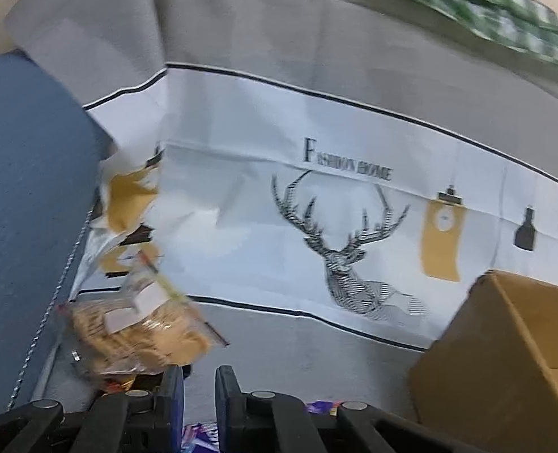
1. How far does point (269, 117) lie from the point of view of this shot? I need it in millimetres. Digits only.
469
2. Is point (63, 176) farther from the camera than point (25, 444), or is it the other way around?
point (63, 176)
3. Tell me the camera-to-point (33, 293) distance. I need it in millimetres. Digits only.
223
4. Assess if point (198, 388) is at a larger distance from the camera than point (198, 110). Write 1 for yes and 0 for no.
0
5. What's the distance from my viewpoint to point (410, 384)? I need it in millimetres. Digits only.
357
